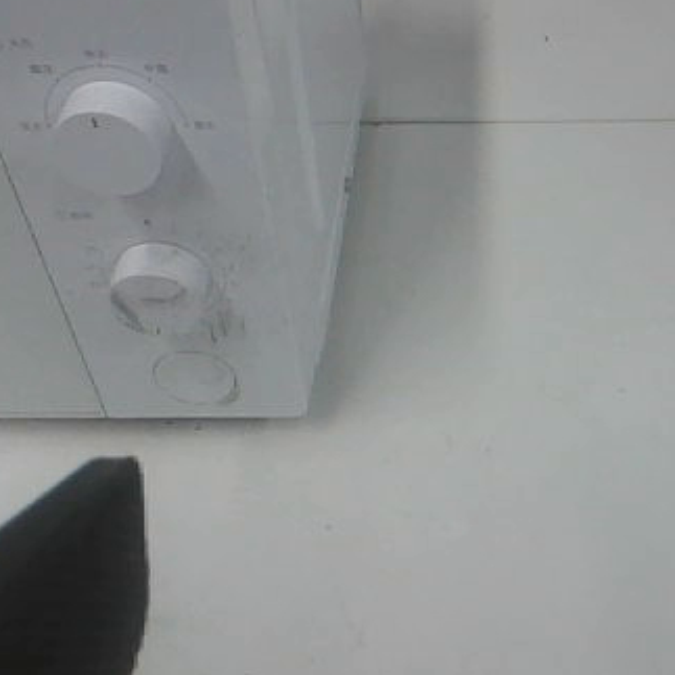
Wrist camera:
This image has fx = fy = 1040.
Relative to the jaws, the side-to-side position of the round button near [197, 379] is 10.2 cm left.
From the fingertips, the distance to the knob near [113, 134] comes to 25.7 cm.
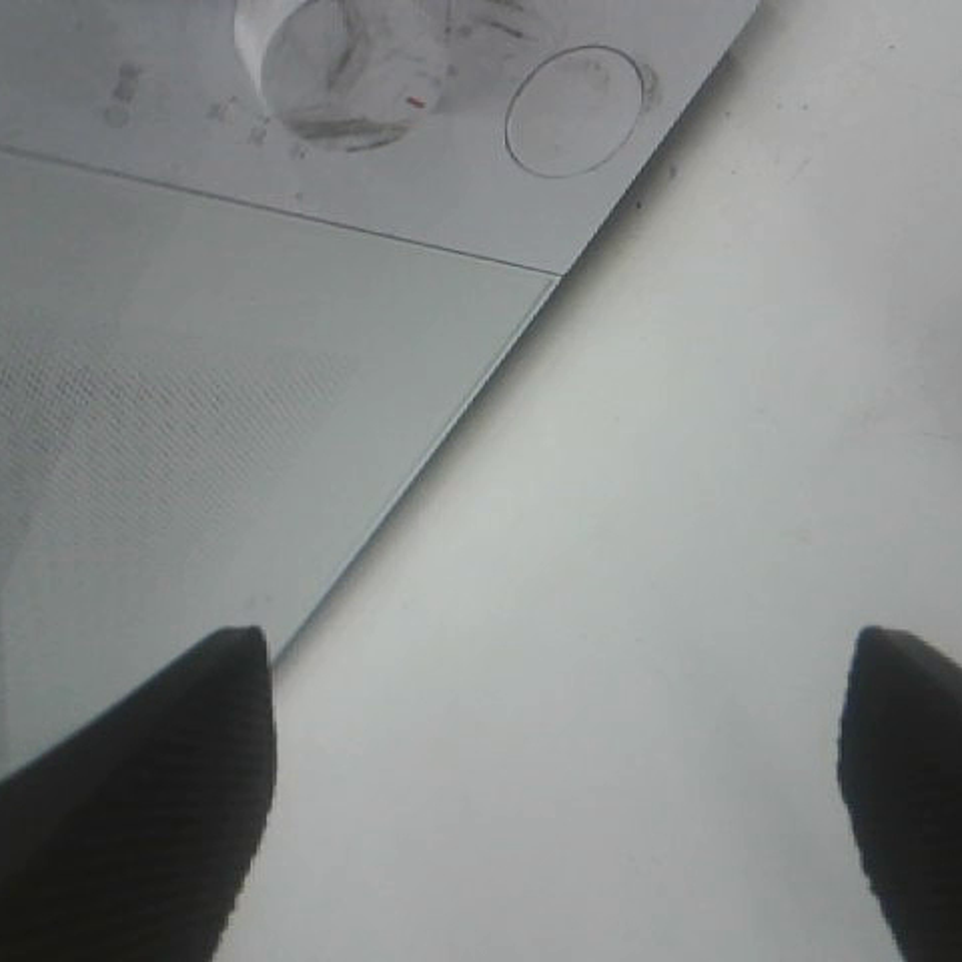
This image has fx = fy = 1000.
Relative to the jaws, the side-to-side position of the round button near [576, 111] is 0.8 cm right.
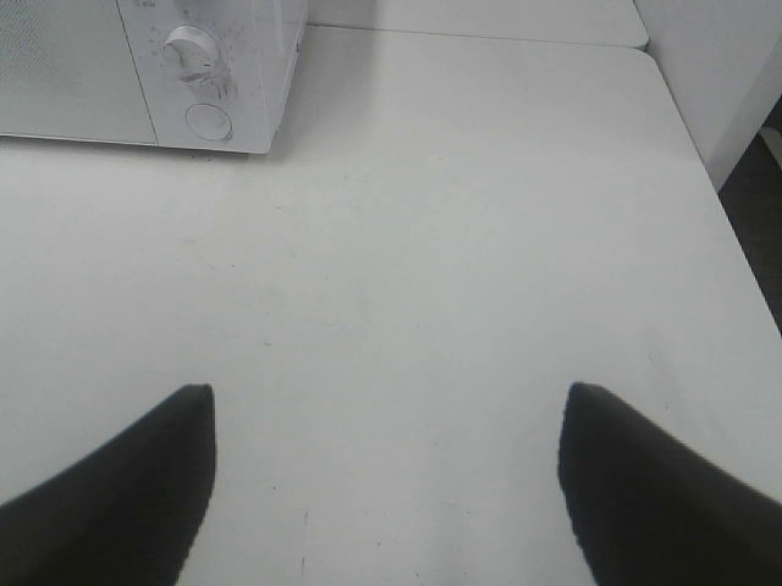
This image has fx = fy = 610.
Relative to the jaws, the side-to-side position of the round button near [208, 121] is 13.8 cm left.
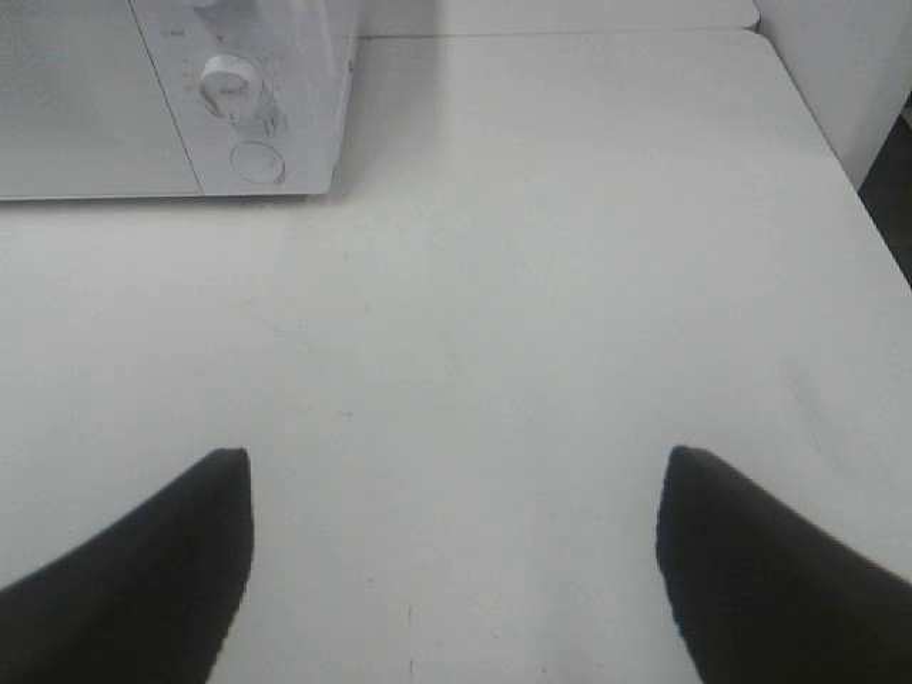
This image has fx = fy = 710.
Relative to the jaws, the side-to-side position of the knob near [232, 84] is 12.7 cm left.
